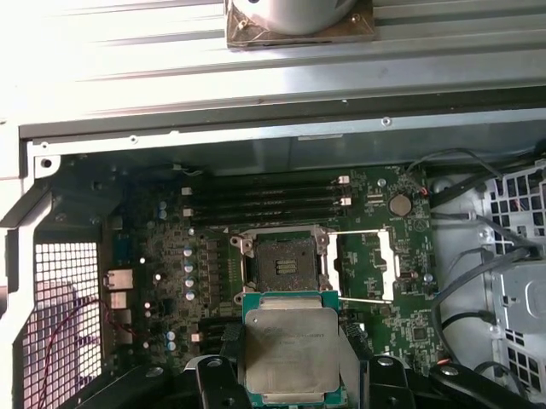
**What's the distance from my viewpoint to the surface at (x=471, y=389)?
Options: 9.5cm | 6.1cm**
9.5cm

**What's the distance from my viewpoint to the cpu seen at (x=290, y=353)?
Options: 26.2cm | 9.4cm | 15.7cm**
15.7cm

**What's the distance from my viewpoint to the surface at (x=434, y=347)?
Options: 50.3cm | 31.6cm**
31.6cm

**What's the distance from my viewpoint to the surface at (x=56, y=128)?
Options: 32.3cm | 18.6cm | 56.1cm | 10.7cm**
18.6cm

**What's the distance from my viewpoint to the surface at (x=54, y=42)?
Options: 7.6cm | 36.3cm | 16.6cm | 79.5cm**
36.3cm

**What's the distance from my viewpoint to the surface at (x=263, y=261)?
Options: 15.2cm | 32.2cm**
32.2cm

